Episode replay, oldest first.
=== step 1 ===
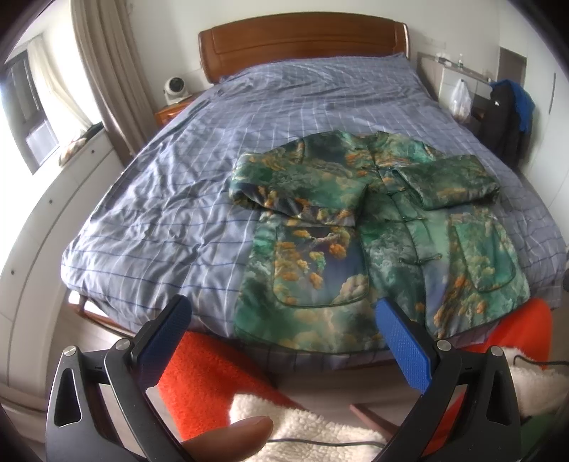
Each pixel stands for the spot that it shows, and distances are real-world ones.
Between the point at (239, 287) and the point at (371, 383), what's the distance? approximately 64.2cm
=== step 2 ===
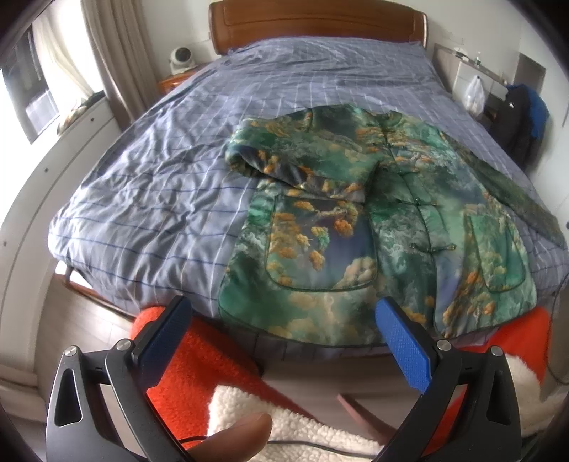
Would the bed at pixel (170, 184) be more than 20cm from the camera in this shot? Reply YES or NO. YES
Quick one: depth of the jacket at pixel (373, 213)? approximately 30.3cm
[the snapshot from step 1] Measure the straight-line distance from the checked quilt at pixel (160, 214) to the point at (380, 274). approximately 51.6cm
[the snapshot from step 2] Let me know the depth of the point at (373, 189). approximately 34.4cm
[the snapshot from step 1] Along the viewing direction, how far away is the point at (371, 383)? approximately 60.8cm
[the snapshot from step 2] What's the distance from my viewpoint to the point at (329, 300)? approximately 24.7cm
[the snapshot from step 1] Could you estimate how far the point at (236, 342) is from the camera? approximately 36.1cm
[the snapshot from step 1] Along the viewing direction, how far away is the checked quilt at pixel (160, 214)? approximately 50.6cm
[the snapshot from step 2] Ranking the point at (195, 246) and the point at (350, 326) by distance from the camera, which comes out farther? the point at (195, 246)
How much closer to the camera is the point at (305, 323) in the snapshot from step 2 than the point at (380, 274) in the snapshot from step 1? 5.2cm
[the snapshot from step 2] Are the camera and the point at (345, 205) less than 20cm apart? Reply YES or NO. NO
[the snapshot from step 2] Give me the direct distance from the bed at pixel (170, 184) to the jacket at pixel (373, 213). approximately 40.5cm
